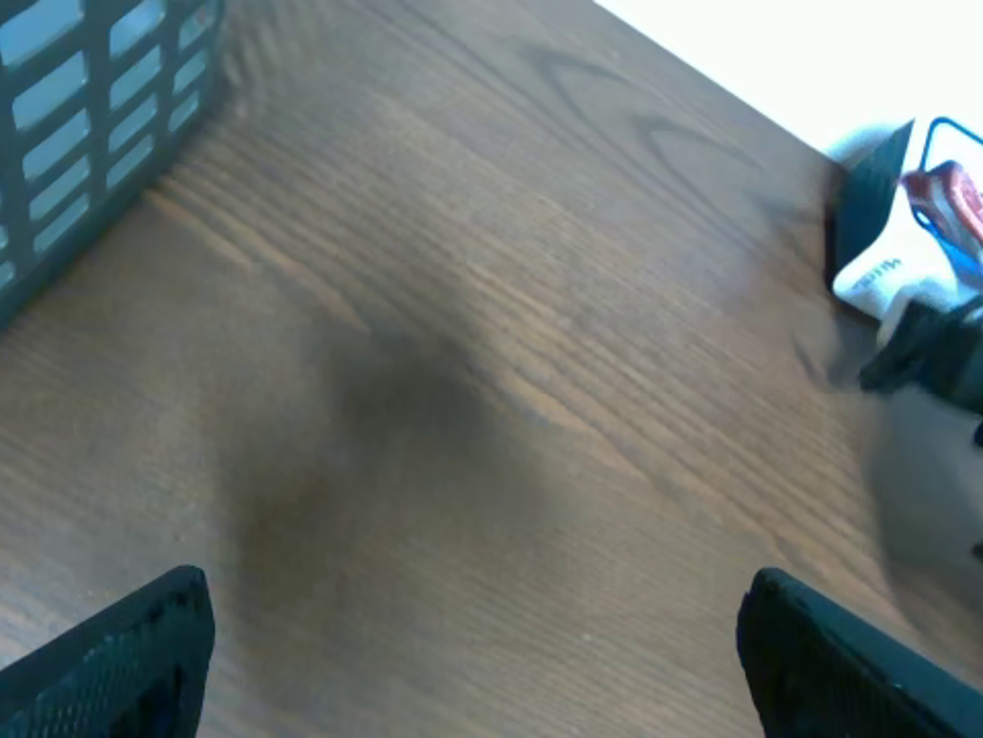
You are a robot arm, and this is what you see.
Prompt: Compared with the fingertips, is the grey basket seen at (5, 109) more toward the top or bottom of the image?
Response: top

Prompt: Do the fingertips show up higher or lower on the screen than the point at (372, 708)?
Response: higher

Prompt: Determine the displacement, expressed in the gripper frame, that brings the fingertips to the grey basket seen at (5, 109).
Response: left: 11.4 cm, then up: 5.8 cm, then forward: 10.1 cm

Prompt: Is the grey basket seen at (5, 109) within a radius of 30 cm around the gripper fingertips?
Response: yep

